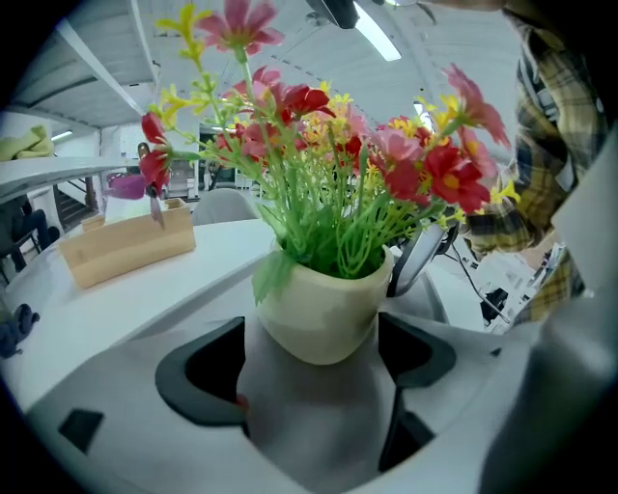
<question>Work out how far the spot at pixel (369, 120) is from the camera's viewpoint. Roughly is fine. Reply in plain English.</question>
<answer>The estimated depth of the spot at pixel (369, 120) from the camera is 3.0m.</answer>
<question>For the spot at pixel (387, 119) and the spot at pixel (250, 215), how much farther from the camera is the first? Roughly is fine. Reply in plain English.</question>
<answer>The depth of the spot at pixel (387, 119) minus the depth of the spot at pixel (250, 215) comes out to 1.9m.</answer>
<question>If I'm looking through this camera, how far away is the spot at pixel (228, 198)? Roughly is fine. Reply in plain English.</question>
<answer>The z-distance from the camera to the spot at pixel (228, 198) is 0.8m.</answer>
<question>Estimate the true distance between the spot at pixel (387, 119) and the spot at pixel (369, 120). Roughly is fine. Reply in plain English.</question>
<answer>The spot at pixel (387, 119) and the spot at pixel (369, 120) are 0.5m apart.</answer>
